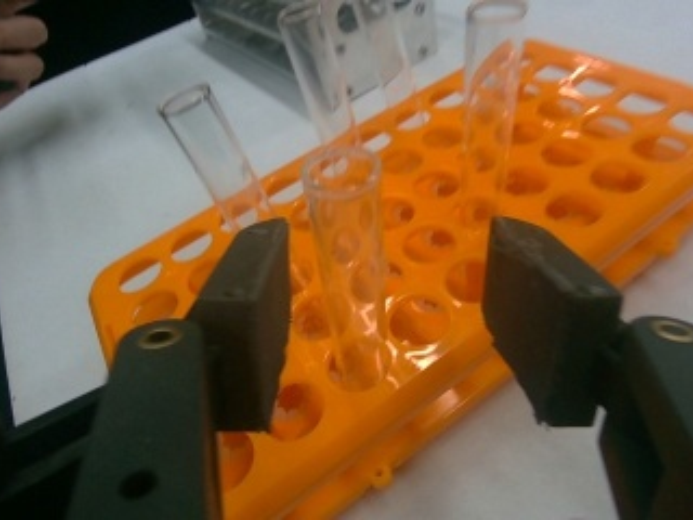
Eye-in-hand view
Guess how far the spot at pixel x=20, y=215 is from the lens. Use metres. Tell me briefly. Somewhere near 0.332 meters.
Guess how far the spot at pixel x=639, y=447 is from the lens. Use metres. Answer in a sentence. The depth is 0.065 meters.
Say how far the spot at pixel x=221, y=284 is from the spot at pixel x=297, y=178. Use metres. Tell me briefly. Straight line: 0.133 meters.
what depth is the spot at pixel x=646, y=122 at
Use metres. Answer in a sentence. That's 0.180 meters.
Does the spot at pixel x=297, y=178 lie beyond 0.5 meters of the camera? Write 1 for yes and 0 for no. 0
Find the difference in distance from the camera, the spot at pixel x=592, y=35 versus the spot at pixel x=403, y=265. Use metres. Tell me briefly. Just about 0.167 meters.
